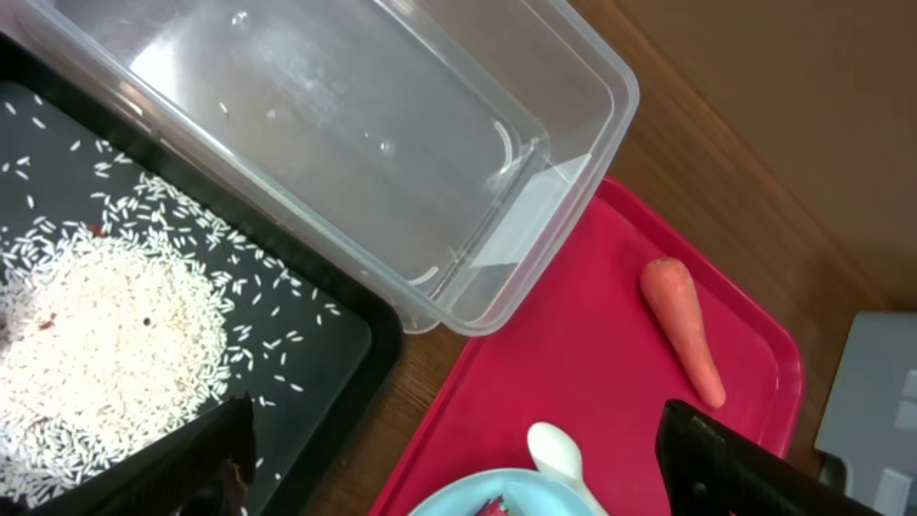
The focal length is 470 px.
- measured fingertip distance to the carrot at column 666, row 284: 29.8 cm
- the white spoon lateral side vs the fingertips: Right
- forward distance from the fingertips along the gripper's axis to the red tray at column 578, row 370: 20.4 cm
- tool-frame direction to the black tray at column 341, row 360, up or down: Down
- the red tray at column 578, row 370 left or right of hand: Right
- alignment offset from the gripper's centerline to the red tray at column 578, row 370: Right by 8.9 cm / down by 15.5 cm
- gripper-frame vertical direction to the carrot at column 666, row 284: Down
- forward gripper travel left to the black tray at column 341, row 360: 15.8 cm
